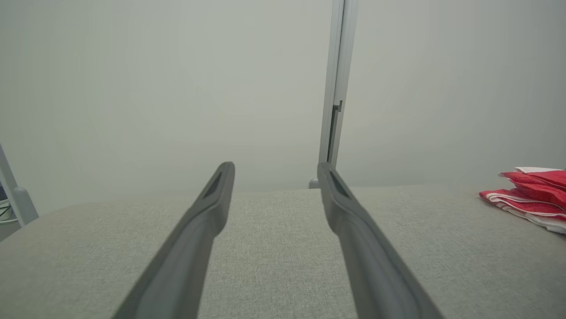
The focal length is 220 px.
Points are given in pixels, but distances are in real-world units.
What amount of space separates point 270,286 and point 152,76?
596 mm

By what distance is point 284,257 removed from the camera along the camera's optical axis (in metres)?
0.272

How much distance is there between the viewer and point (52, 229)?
328 millimetres

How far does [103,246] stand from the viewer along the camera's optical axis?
11.41 inches

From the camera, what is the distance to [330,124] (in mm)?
693

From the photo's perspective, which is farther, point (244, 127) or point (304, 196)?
point (244, 127)

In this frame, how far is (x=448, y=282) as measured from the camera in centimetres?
23.8

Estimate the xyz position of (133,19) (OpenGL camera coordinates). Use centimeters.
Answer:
(-37.1, 32.9, -52.6)

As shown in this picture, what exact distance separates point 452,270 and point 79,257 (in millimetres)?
469

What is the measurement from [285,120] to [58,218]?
1.799 ft

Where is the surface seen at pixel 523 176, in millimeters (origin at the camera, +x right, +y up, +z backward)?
(444, -46, -381)

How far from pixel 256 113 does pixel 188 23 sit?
28.5cm

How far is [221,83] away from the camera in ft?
1.989

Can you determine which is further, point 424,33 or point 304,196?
point 424,33

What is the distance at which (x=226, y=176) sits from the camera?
9.3 centimetres

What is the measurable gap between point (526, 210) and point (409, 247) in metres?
0.259

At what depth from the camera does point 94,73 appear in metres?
0.558

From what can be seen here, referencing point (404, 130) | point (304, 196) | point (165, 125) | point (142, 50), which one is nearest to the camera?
point (304, 196)

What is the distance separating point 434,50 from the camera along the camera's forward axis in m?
0.635

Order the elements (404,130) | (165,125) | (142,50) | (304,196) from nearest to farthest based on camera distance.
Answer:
(304,196), (142,50), (165,125), (404,130)

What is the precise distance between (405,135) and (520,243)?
1.576 feet

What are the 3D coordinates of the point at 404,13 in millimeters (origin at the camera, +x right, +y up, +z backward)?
(336, 382, -591)

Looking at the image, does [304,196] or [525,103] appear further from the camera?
[525,103]
